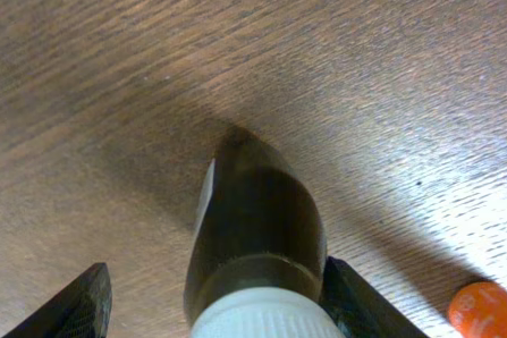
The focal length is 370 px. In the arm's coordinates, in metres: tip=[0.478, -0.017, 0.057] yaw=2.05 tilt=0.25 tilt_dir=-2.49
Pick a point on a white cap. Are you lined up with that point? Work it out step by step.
White cap: pixel (263, 320)
Spot straight below the gripper: (210, 202)
Gap right in the picture: about 0.012 m
Gap up in the picture: about 0.010 m, after correcting for the viewing angle (in raw pixels, the point is below the landing spot)
Picture right, in the arm's axes = (cos(yaw), sin(yaw)) = (cos(2.05), sin(2.05)) = (-0.461, 0.887)
Picture up, in the arm's axes = (-sin(yaw), cos(yaw)) = (-0.887, -0.461)
Move = gap right * picture right + gap up * picture up = 0.012 * (-0.461, 0.887) + 0.010 * (-0.887, -0.461) = (-0.014, 0.006) m
Target = tip + move = (0.478, -0.017) + (-0.014, 0.006) = (0.464, -0.011) m
Length of the move = sqrt((-0.014)^2 + 0.006^2) = 0.015 m
Lined up (within 0.02 m)? 0.015 < 0.02, so yes
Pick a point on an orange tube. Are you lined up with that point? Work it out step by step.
Orange tube: pixel (499, 326)
Spot straight below the gripper: (210, 202)
Gap right in the picture: about 0.111 m
Gap up in the picture: about -0.040 m
Picture right, in the arm's axes = (cos(yaw), sin(yaw)) = (cos(2.05), sin(2.05)) = (-0.461, 0.887)
Picture up, in the arm's axes = (-sin(yaw), cos(yaw)) = (-0.887, -0.461)
Move = gap right * picture right + gap up * picture up = 0.111 * (-0.461, 0.887) + (-0.040) * (-0.887, -0.461) = (-0.016, 0.117) m
Target = tip + move = (0.478, -0.017) + (-0.016, 0.117) = (0.462, 0.100) m
Length of the move = sqrt((-0.016)^2 + 0.117^2) = 0.118 m
Lined up (within 0.02 m)? 0.118 >= 0.02, so no
